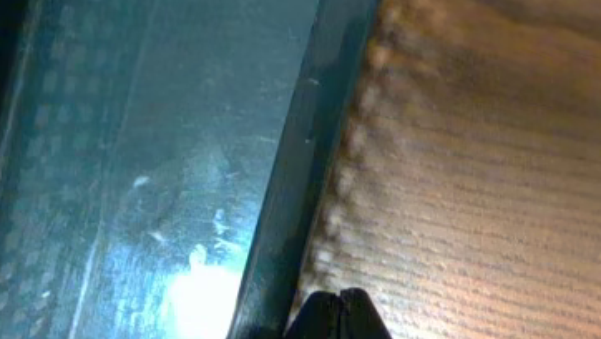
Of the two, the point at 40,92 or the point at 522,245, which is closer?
the point at 522,245

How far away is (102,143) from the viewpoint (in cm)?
17.6

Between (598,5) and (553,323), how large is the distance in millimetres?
91

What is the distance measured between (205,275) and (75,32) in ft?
0.29

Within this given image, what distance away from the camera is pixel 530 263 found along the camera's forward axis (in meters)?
0.15

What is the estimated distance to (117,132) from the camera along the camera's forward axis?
17.5 centimetres

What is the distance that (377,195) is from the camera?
160mm

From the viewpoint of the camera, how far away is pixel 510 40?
0.482 ft

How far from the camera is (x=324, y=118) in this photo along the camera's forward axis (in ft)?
0.53

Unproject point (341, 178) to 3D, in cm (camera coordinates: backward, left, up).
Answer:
(-16.2, -1.2, -0.3)

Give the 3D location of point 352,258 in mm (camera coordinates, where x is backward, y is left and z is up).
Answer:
(-163, -16, -26)

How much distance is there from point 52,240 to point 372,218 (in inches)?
4.15

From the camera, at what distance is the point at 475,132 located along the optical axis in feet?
0.50

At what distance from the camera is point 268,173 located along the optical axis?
0.17 m

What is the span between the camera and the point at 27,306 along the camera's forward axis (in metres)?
0.19

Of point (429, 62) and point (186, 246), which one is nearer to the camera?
point (429, 62)

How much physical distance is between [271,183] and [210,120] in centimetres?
2.7

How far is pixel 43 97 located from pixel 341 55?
0.10 metres

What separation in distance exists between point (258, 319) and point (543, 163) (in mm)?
97

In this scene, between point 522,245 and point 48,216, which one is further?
point 48,216

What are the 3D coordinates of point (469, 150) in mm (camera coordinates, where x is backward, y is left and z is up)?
(-153, -49, 6)
